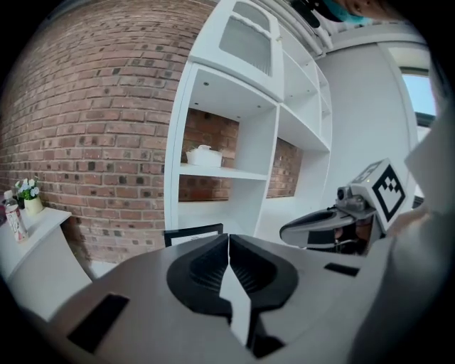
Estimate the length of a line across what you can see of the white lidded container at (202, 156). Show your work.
Real size ≈ 12.4 cm
Opposite edges: (186, 154), (221, 157)
Apparent size = sqrt((221 - 186)^2 + (157 - 154)^2) = 35 px
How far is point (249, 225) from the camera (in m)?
0.394
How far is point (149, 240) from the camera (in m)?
0.488
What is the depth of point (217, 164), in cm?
37.2
